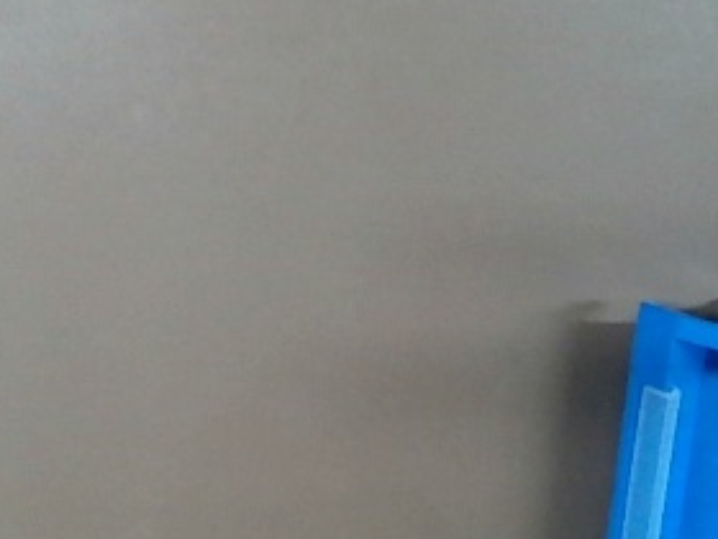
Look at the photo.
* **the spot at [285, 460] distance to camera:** 66.2 cm
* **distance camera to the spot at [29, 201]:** 61.5 cm
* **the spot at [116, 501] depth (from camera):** 65.5 cm
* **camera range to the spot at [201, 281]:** 63.5 cm
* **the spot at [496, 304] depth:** 65.8 cm
